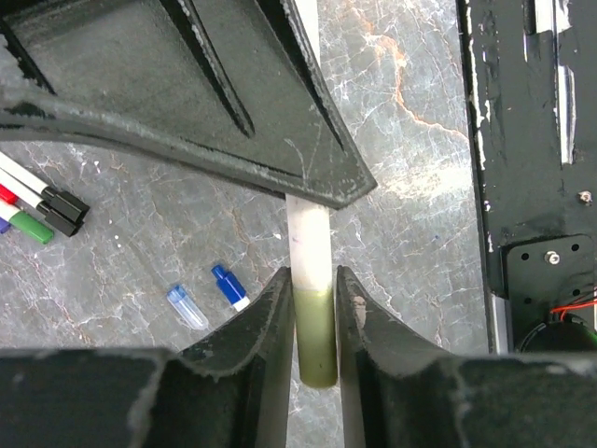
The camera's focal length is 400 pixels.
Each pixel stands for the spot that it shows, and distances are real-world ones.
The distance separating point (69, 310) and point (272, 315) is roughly thirty-three centimetres.
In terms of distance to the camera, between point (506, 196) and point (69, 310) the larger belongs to point (69, 310).
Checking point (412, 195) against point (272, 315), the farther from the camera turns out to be point (412, 195).
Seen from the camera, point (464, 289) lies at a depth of thirty-three centimetres.
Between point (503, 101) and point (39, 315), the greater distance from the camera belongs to point (39, 315).
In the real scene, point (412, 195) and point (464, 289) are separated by nine centimetres, point to point.
